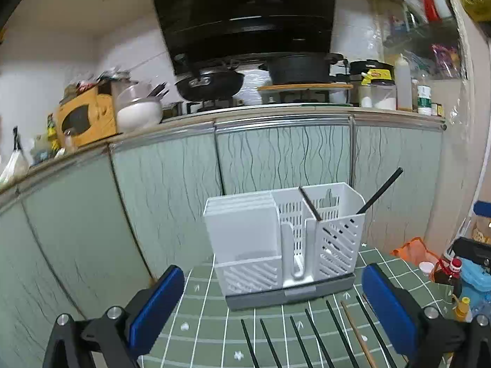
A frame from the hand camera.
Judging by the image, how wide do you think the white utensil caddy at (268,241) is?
~16.8 cm
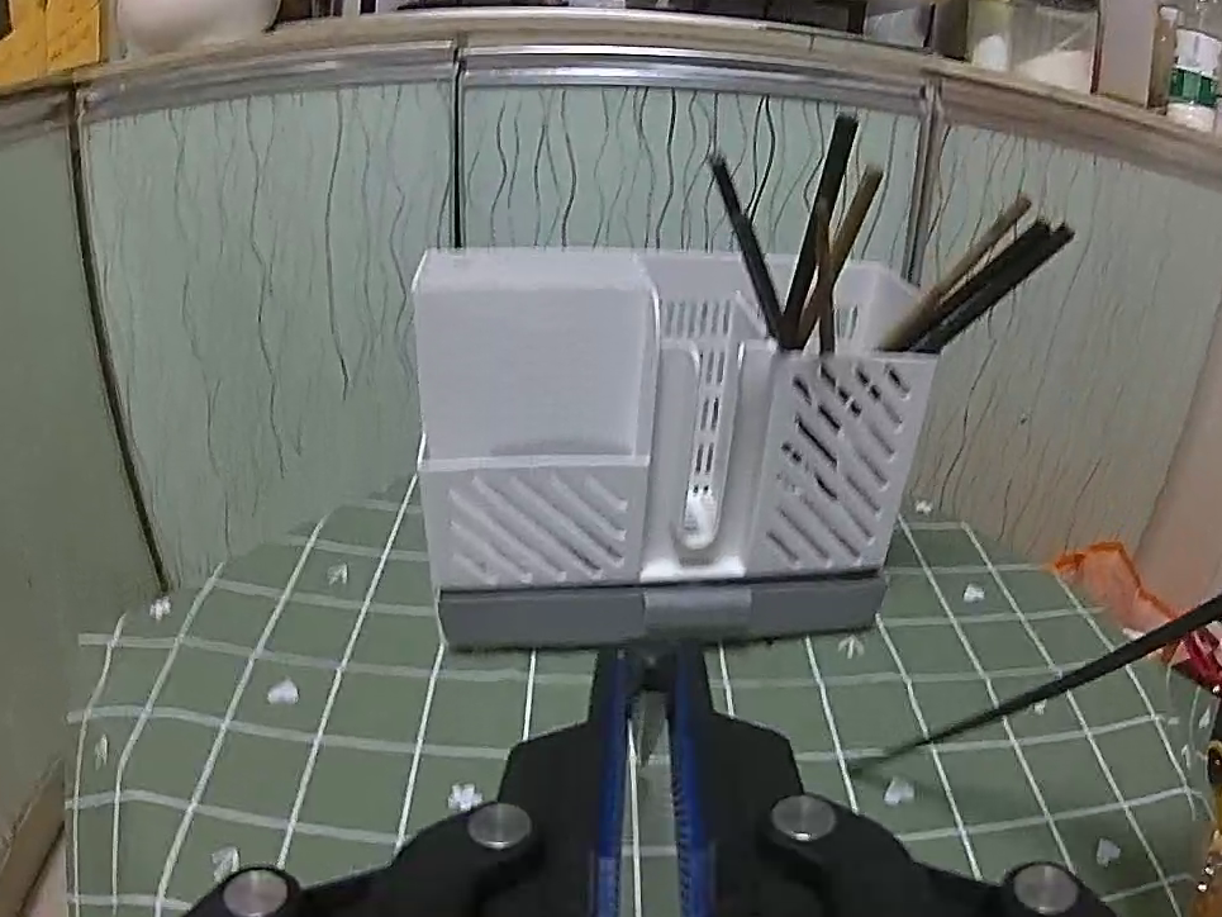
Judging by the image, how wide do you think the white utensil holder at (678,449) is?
~16.6 cm
